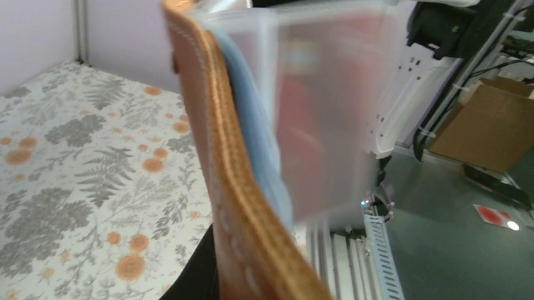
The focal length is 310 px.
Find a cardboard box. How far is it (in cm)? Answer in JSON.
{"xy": [484, 134], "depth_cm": 83.5}
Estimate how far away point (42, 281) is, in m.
0.396
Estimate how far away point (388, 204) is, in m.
0.660
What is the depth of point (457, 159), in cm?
89.3
